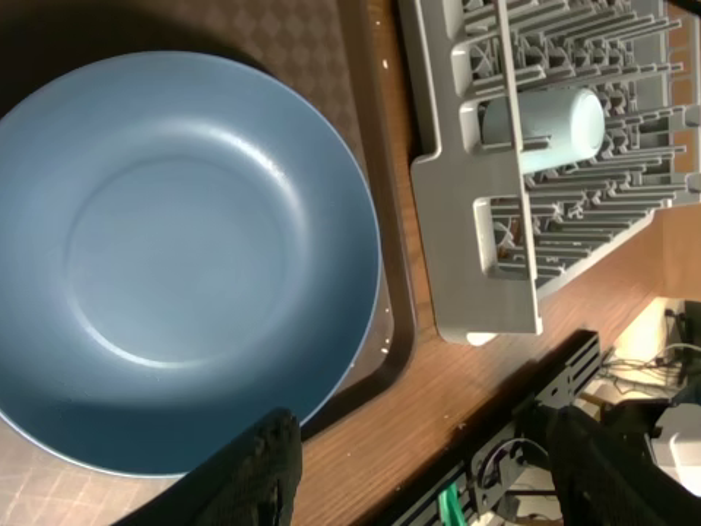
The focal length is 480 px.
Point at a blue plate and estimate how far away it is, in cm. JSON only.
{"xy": [165, 268], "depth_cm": 25.6}
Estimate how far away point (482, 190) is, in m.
0.353
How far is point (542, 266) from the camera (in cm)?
47.0
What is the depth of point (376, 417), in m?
0.380
